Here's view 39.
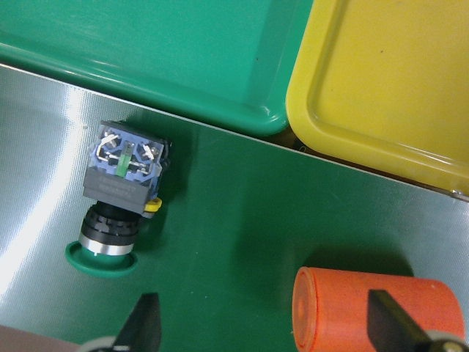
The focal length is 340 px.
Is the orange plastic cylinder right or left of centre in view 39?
right
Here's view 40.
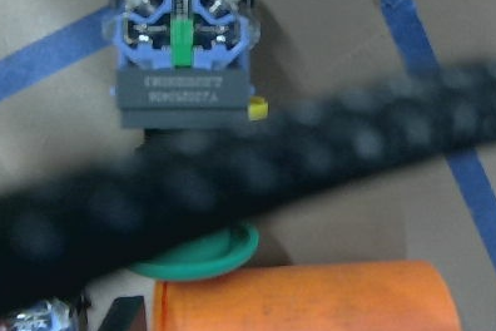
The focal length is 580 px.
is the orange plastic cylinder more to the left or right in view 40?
right
